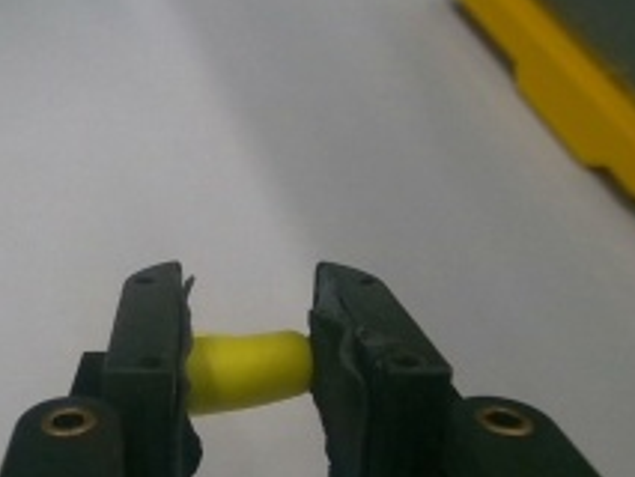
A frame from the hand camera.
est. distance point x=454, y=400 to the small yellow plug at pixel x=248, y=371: 3.3 centimeters.
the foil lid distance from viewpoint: Not in the image.
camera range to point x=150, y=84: 24.7 centimeters.
